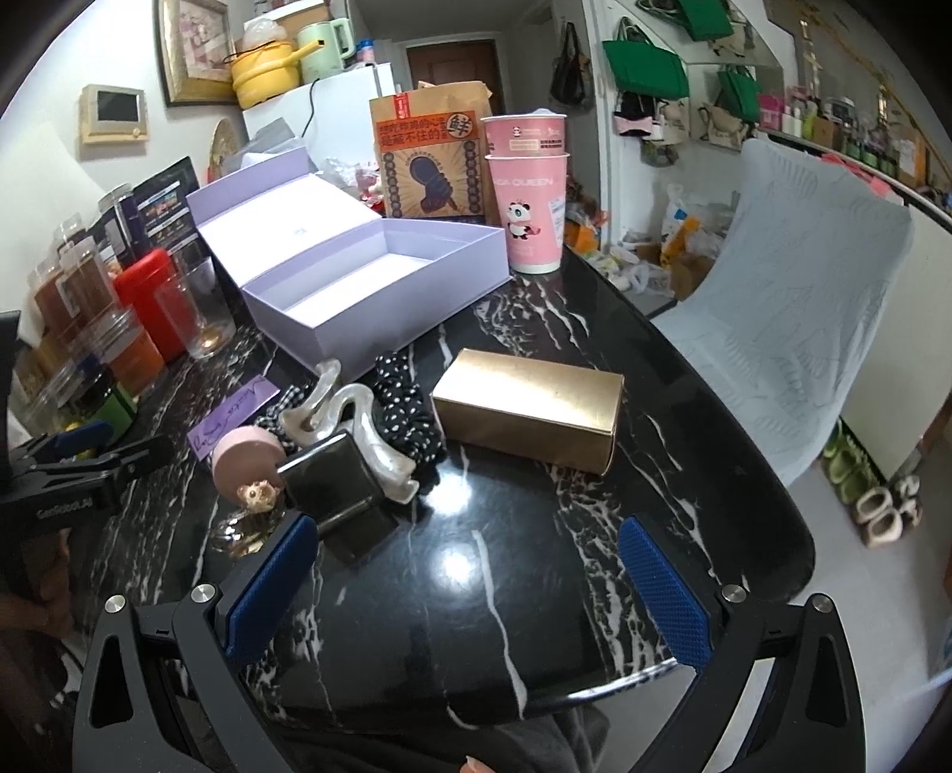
Tell me how long the unpacked gold box @ (536,409) is, end to end. Measure in millimetres. Return JSON. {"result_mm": 97}
Please work out how wide the unpacked gold box @ (536,409) is. Measure in millimetres. Return JSON. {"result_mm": 54}
As seen in the photo, which lies farther from the camera: the unpacked gold box @ (536,409) or the brown bag @ (428,132)? Return JSON. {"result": "brown bag"}
